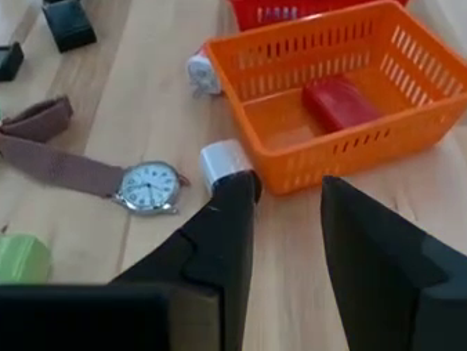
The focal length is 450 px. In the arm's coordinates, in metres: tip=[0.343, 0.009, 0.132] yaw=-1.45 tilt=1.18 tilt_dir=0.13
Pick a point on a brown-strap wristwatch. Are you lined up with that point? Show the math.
Brown-strap wristwatch: pixel (100, 174)
Going straight down, the gripper lands: below the picture
Gap right in the picture ~ -0.110 m
Gap up in the picture ~ 0.124 m
Picture right, in the arm's axes = (cos(yaw), sin(yaw)) = (cos(-1.45), sin(-1.45)) = (0.121, -0.993)
Picture up, in the arm's axes = (-sin(yaw), cos(yaw)) = (0.993, 0.121)
Move = gap right * picture right + gap up * picture up = -0.110 * (0.121, -0.993) + 0.124 * (0.993, 0.121) = (0.110, 0.124) m
Target = tip + move = (0.343, 0.009) + (0.110, 0.124) = (0.453, 0.133) m
Distance to move = sqrt(0.110**2 + 0.124**2) = 0.166 m
Lined up (within 0.02 m)? 0.166 >= 0.02, so no
